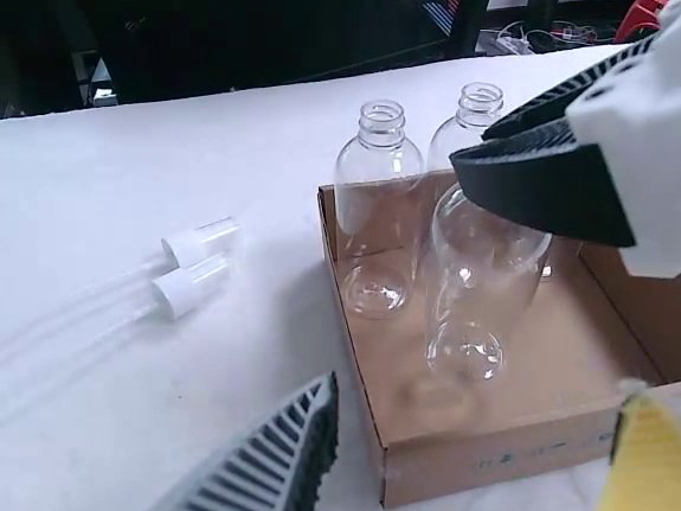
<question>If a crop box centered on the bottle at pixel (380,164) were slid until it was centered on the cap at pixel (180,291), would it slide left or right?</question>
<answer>left</answer>
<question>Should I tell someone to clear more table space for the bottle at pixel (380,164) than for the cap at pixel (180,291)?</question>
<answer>yes</answer>
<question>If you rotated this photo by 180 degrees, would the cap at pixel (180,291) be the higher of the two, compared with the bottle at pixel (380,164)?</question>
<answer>yes</answer>
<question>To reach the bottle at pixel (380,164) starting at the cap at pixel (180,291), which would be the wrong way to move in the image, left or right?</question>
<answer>left</answer>
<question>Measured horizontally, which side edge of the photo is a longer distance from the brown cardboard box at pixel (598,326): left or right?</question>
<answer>left</answer>
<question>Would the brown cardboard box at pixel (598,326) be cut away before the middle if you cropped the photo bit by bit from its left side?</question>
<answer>no</answer>
